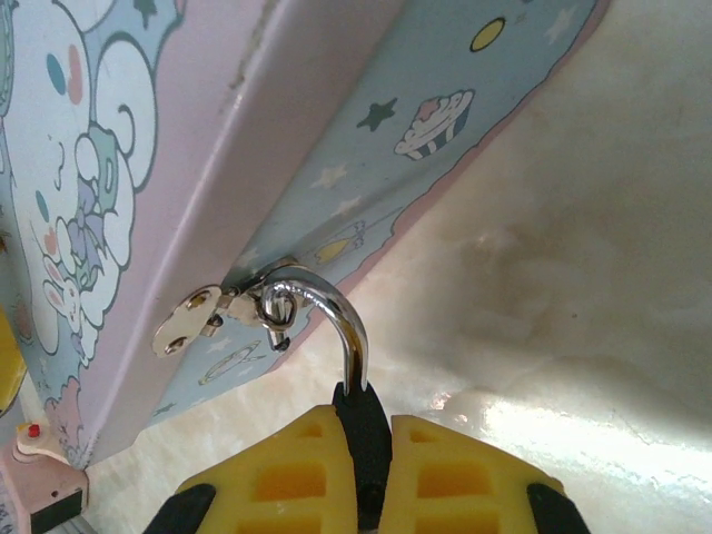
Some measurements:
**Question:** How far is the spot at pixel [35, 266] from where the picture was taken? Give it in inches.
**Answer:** 4.4in

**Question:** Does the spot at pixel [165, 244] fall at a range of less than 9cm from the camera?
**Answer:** yes

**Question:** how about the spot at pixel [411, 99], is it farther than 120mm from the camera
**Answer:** no

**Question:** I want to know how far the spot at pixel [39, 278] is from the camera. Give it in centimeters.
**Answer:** 11.1cm

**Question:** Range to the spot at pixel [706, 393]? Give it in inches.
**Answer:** 3.4in

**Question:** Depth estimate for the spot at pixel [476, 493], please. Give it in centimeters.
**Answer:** 6.3cm

